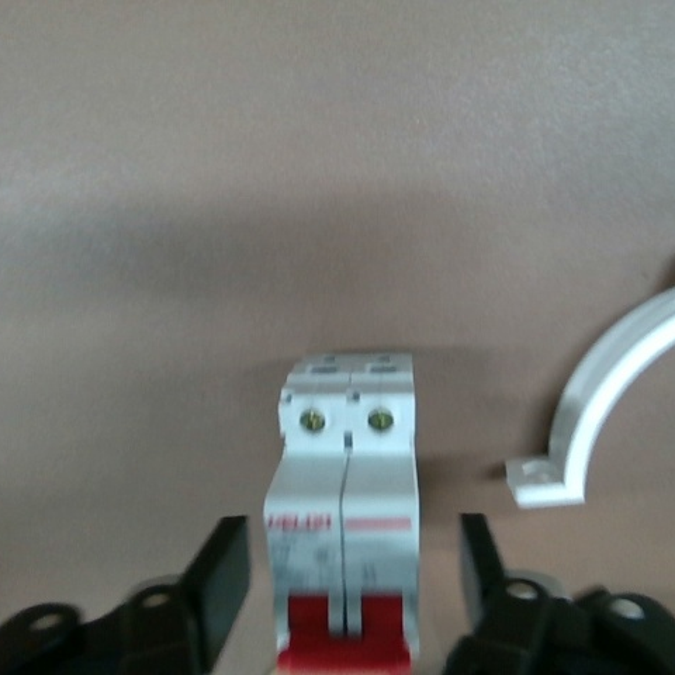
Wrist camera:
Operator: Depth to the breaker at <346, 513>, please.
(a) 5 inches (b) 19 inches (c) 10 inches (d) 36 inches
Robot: (a)
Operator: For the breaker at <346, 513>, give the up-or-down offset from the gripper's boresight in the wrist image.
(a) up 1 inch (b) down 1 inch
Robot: (a)
